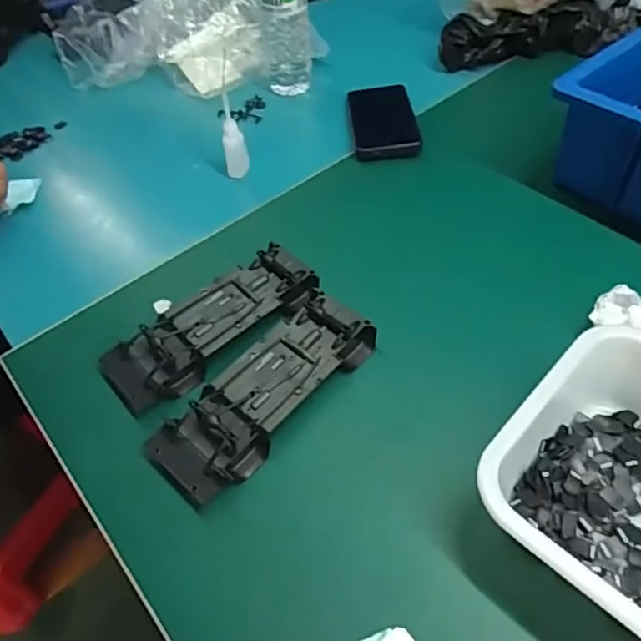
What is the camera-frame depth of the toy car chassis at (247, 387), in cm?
42.9
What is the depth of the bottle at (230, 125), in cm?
61.7
